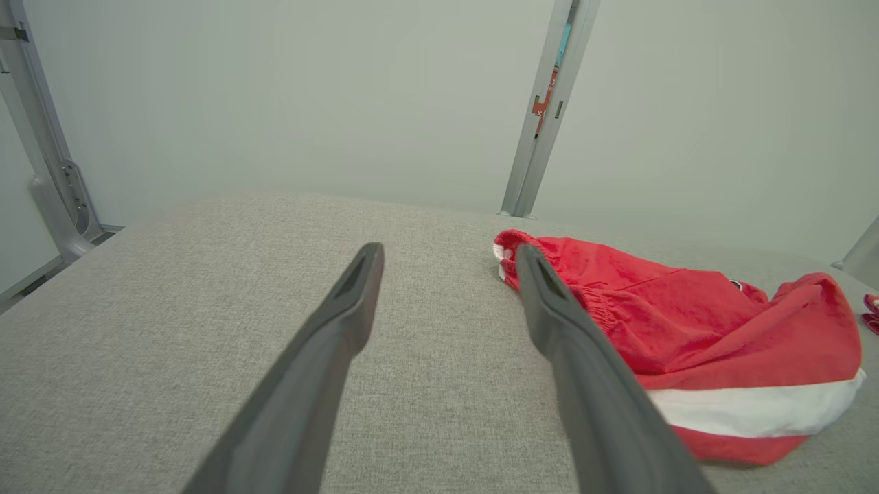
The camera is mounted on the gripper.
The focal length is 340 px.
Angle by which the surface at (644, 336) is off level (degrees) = 21
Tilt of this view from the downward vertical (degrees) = 57
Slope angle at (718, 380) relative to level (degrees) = 53
